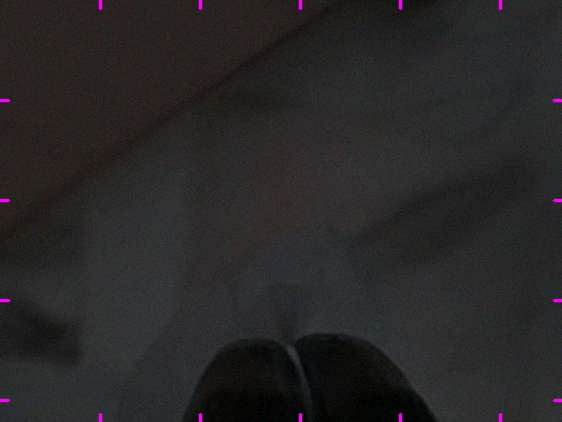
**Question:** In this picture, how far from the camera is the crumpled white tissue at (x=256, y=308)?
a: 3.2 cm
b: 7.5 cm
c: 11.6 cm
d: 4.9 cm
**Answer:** c

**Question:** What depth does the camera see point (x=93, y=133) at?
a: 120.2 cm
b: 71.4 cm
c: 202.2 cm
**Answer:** b

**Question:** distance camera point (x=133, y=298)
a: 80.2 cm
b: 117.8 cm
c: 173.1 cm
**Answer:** a

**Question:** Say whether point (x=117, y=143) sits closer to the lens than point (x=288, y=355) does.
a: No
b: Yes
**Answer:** a

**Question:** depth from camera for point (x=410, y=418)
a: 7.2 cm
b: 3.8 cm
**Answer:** a

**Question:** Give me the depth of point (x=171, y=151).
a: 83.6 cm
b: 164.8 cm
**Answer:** a

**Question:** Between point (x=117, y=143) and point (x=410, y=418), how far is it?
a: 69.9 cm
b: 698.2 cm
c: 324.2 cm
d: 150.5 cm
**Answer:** a

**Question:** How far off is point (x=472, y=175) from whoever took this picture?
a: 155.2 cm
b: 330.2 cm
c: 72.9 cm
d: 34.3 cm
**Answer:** c

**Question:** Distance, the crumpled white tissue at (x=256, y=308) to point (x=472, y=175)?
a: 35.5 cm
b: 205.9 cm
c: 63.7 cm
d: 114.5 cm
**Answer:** c

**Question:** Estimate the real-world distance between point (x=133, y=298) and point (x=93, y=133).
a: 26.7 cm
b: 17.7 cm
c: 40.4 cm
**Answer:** b

